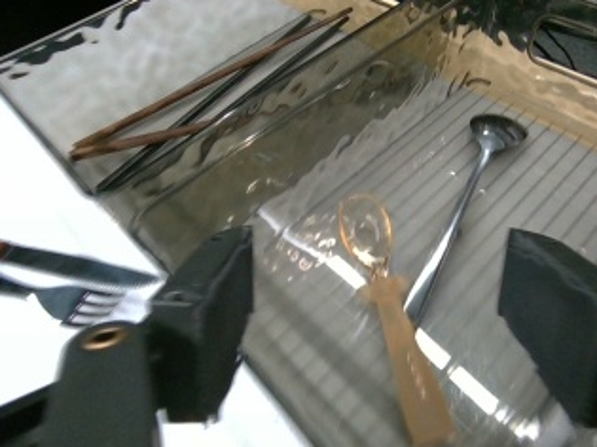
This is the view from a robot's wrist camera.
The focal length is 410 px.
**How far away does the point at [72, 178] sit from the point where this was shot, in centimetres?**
19.4 centimetres

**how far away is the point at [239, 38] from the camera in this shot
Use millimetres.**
360 millimetres

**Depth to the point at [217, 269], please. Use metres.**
0.082 metres

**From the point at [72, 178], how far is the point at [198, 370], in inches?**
6.2 inches

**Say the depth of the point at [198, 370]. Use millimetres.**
70 millimetres

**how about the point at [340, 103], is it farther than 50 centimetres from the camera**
No

